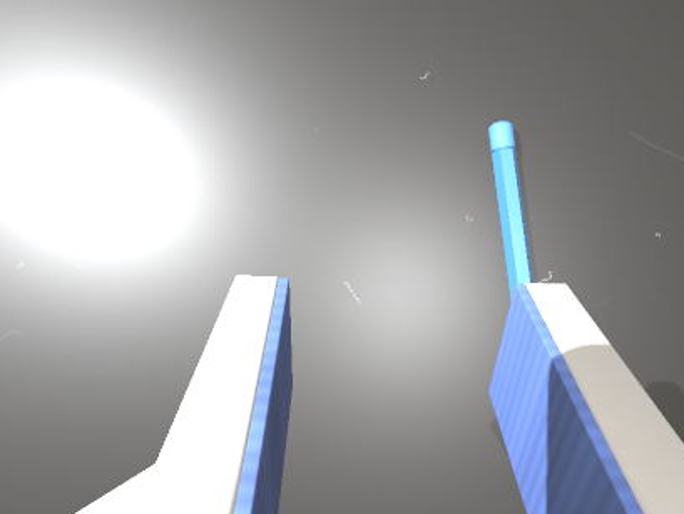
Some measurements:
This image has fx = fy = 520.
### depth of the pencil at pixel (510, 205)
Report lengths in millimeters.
That's 168 mm.

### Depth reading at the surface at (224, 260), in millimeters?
It's 182 mm away.

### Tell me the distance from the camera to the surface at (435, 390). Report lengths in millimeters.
Its depth is about 173 mm.

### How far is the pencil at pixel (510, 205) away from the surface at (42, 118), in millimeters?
About 172 mm, straight-line.

